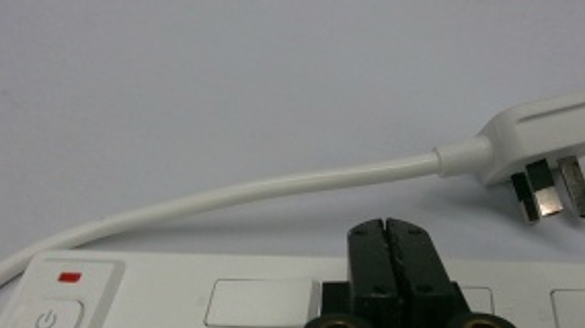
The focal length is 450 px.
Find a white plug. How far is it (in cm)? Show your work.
Position in the image: (532, 142)
Endpoints: (517, 108), (541, 214)
Size in pixels = √((541 − 517)² + (214 − 108)²) = 109 px
Physical size ≈ 3.4 cm
Depth = focal length × physical size ÷ size in pixels = 450 × 3.4 ÷ 109 = 14.0 cm
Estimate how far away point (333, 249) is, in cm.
15.4
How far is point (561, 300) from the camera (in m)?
0.109
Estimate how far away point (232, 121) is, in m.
0.196
